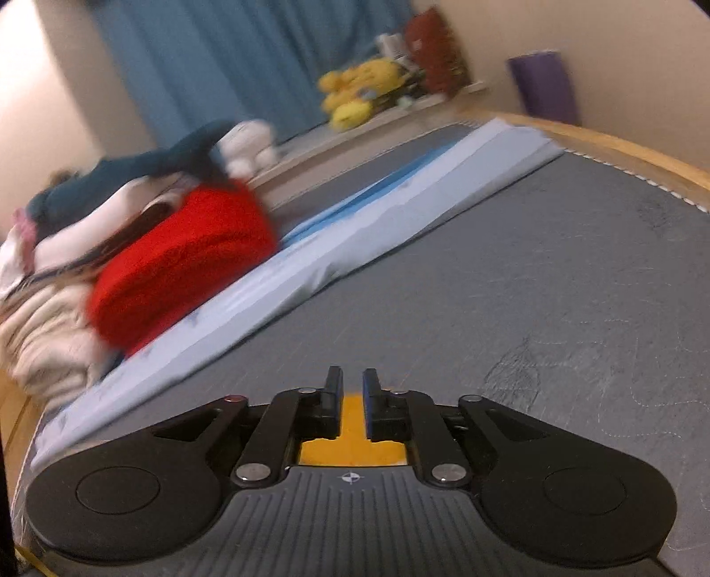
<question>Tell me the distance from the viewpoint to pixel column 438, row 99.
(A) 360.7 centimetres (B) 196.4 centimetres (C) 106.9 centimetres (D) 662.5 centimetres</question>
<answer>C</answer>
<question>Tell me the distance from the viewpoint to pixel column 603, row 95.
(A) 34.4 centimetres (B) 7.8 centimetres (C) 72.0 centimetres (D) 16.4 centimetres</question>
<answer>C</answer>
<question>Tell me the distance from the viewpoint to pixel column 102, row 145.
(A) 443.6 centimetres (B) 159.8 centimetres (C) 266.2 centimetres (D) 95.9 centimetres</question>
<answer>D</answer>
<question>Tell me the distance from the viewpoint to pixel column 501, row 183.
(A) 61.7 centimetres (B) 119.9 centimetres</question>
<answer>A</answer>
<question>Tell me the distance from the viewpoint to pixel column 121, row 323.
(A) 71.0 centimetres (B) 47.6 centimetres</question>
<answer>A</answer>
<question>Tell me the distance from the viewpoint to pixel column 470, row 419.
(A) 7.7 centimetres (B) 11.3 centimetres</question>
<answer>A</answer>
